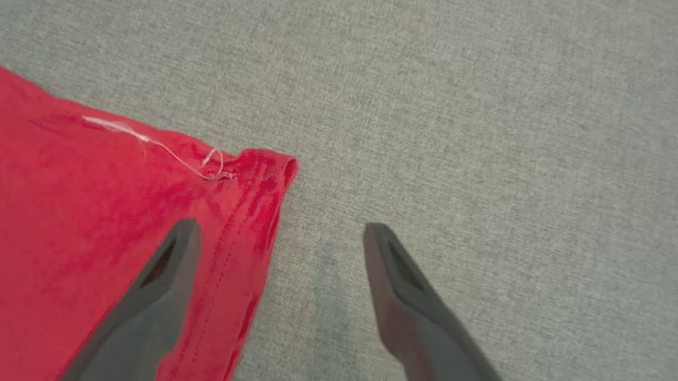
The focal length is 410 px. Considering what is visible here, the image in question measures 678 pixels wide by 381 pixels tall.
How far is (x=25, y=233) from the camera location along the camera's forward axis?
14.2cm

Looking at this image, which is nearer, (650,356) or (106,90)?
(106,90)

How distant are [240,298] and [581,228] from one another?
0.483 ft

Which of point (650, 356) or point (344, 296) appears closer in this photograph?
point (344, 296)

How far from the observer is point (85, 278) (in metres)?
0.143

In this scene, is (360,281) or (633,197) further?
(633,197)

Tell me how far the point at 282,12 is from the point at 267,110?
0.159 ft

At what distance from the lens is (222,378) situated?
15.1 cm

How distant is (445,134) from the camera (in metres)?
0.189

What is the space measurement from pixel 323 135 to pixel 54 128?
0.365 feet

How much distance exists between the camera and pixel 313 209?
6.70 inches

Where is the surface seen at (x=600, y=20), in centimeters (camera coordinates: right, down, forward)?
(12.7, -8.3, 22.3)

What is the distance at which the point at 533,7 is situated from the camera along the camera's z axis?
216 mm

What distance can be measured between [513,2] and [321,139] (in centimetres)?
12.0

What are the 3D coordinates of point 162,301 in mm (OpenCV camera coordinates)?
(-34, 22, 75)

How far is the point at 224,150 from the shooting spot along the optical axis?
166 millimetres

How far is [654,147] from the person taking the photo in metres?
0.212

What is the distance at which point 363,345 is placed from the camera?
6.50 inches

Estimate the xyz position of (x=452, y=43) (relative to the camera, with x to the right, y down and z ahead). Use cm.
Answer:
(5.1, -6.7, 20.0)

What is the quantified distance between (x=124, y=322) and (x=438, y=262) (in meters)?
0.134

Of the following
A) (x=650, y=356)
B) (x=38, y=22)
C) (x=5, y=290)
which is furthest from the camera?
(x=650, y=356)

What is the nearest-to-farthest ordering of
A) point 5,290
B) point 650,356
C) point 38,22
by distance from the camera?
point 5,290 < point 38,22 < point 650,356

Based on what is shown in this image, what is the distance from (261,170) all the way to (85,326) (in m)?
0.091
